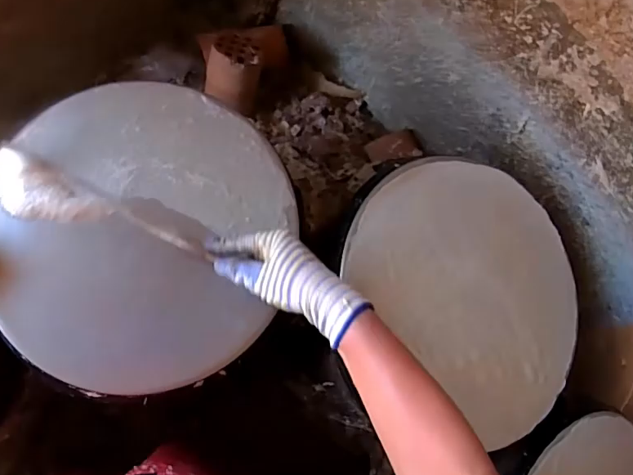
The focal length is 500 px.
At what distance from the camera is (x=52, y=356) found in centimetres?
47.2

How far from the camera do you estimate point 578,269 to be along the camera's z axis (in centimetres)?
84.3

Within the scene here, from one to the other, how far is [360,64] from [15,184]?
69.6 centimetres

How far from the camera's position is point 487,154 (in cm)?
86.6

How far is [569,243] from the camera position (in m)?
0.827

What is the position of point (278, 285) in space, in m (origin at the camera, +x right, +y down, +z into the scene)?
(-0.035, 0.045, 0.462)

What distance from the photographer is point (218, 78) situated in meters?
0.905

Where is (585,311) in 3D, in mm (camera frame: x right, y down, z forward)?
(541, 114, 887)

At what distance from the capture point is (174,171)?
0.546 metres

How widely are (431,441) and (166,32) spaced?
971 mm

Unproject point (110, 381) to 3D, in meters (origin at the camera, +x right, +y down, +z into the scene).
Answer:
(-0.216, 0.149, 0.479)

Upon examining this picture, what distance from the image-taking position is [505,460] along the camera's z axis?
62.6 centimetres

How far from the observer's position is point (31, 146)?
0.515 meters

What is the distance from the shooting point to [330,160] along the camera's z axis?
978 millimetres
